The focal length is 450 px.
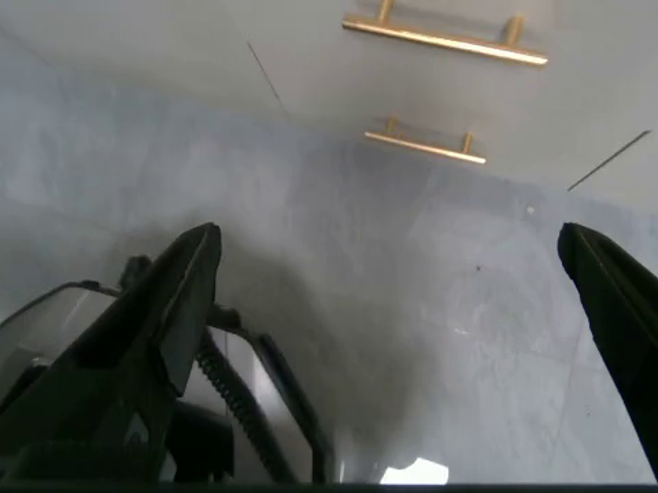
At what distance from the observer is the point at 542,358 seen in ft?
2.27

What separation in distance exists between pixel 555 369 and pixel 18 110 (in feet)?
3.54

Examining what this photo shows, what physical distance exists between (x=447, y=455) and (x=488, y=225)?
1.224 ft

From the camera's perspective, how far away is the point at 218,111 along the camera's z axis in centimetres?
84.6

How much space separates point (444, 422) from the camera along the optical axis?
0.70 metres

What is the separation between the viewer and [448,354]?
2.345 ft

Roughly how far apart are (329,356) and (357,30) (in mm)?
523

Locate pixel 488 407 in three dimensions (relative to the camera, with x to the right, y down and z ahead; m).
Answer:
(0.251, 0.253, 0.691)

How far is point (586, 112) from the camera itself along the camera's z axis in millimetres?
392

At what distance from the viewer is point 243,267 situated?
79.0 centimetres

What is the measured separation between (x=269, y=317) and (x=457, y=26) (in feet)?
1.83

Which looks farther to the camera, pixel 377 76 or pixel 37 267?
pixel 37 267

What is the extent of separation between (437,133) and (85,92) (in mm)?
711

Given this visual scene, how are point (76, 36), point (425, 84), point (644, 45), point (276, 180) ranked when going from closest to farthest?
point (644, 45) → point (425, 84) → point (76, 36) → point (276, 180)

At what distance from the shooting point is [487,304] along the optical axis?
0.72 m

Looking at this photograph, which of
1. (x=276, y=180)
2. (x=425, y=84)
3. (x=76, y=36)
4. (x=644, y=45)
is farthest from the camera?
(x=276, y=180)

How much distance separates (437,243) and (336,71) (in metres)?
0.38

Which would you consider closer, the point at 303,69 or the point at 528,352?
the point at 303,69

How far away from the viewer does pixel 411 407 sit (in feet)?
2.33

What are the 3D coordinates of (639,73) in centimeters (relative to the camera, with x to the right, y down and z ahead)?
(23.0, -12.9, 31.7)

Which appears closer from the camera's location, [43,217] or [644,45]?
[644,45]

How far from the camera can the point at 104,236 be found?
835mm

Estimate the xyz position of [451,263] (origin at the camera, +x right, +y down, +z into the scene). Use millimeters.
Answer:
(205, 28, 739)
